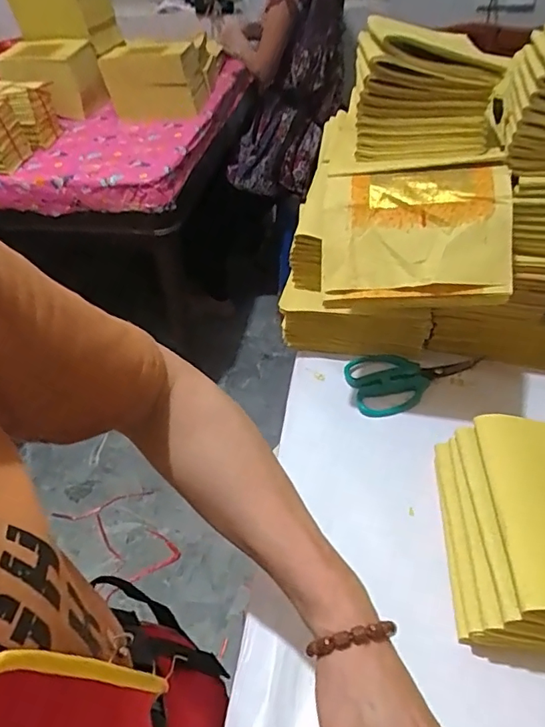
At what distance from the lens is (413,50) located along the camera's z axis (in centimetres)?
45.6

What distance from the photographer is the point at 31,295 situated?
0.238 metres

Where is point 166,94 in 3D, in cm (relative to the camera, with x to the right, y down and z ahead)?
(-30.7, -78.0, 149.1)

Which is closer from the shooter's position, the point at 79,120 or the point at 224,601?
the point at 224,601

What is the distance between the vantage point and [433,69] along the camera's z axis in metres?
0.453

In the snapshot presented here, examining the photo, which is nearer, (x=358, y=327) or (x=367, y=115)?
(x=367, y=115)

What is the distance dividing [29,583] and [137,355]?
0.150 m

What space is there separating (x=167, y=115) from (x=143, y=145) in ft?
0.775

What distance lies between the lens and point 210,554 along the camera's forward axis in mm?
1402

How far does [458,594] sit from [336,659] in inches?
6.27

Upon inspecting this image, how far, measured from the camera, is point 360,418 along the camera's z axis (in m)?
0.548

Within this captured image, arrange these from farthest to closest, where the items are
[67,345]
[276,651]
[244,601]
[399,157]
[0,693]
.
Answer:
[244,601]
[399,157]
[276,651]
[67,345]
[0,693]

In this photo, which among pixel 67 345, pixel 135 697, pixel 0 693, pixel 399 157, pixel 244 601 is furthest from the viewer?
pixel 244 601

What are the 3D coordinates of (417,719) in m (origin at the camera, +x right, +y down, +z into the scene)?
(0.074, 0.180, 0.260)

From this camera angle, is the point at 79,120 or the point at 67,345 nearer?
the point at 67,345

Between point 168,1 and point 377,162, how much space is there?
79.26 inches

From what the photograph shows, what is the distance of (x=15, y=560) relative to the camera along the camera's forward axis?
0.591 ft

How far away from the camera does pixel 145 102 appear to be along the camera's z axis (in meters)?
1.573

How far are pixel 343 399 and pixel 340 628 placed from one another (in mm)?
311

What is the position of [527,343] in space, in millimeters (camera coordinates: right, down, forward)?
(278, -22, 559)

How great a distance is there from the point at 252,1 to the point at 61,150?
3.145 ft

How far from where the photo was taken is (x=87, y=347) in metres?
0.265

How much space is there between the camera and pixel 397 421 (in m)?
0.537
